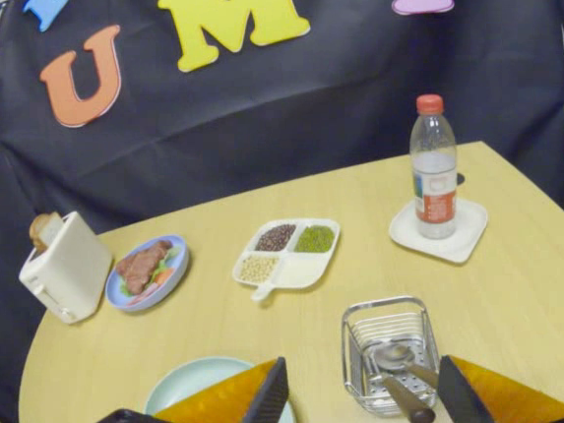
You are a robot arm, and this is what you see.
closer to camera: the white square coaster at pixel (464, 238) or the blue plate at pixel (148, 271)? white square coaster
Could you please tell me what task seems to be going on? Possibly handling utensils in the basket
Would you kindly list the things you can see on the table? There is a white toaster with bread, a plate of food, a divided tray of beans or grains, a bottle on a white dish, a wire basket with utensils, and a pale green plate.
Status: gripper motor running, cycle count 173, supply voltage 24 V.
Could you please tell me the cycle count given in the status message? The cycle count is 173.
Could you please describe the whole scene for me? A light wooden table holds a toaster with bread, a plate of food, a divided tray of beans or grains, a bottle on a white dish, a wire basket with utensils and a pale plate. Behind it hangs a dark cloth decorated with colourful letters. Two orange and black gripper fingers reach in from the bottom of the view.
